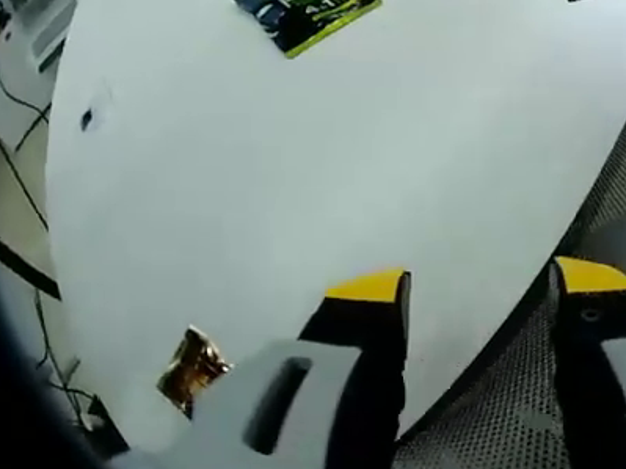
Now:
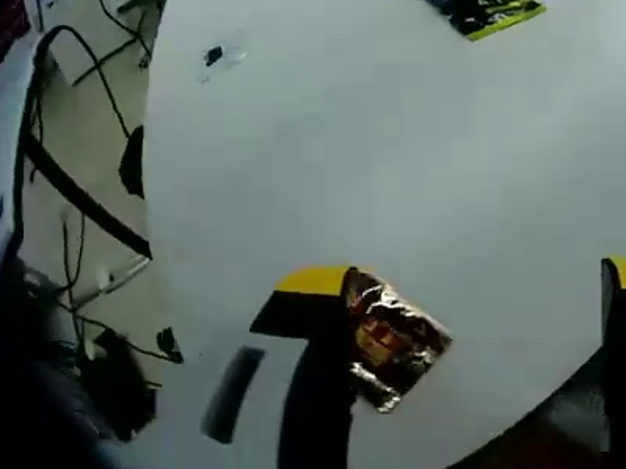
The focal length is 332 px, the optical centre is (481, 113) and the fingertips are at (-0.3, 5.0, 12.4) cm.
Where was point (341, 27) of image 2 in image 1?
[181, 66]
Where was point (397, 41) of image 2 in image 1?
[224, 72]
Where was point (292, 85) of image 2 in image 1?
[140, 137]
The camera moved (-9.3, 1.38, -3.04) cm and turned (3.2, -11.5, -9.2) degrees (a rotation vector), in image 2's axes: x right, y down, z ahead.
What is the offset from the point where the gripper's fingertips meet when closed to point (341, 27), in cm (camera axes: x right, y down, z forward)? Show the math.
Same point in image 1: (181, 66)
Lens distortion: too large to triangulate
Depth by eye ~ 30.5 cm
Right of the camera ~ -14.1 cm
Down from the camera ~ -8.6 cm
From the fingertips = (right, down, depth) - fingertips = (-14.1, -8.6, 30.5) - (-0.3, 5.0, 12.4) = (-13.8, -13.6, 18.1) cm
Between the fingers? no
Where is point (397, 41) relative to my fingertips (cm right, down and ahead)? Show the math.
Same point in image 1: (224, 72)
Lens distortion: too large to triangulate
Depth by eye ~ 29.8 cm
Right of the camera ~ -7.8 cm
Down from the camera ~ -6.7 cm
From the fingertips = (right, down, depth) - fingertips = (-7.8, -6.7, 29.8) - (-0.3, 5.0, 12.4) = (-7.5, -11.7, 17.4) cm
Between the fingers? no
